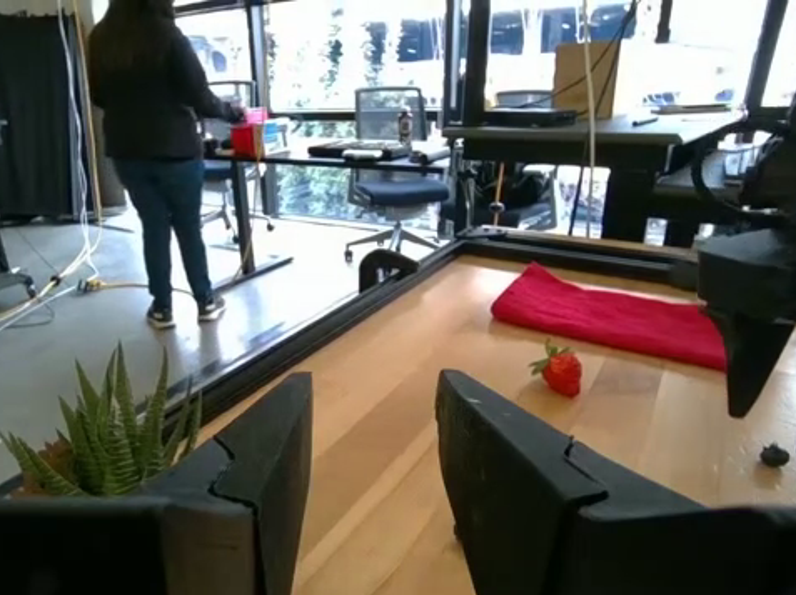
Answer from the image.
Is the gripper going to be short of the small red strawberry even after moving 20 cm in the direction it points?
yes
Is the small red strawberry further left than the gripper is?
no
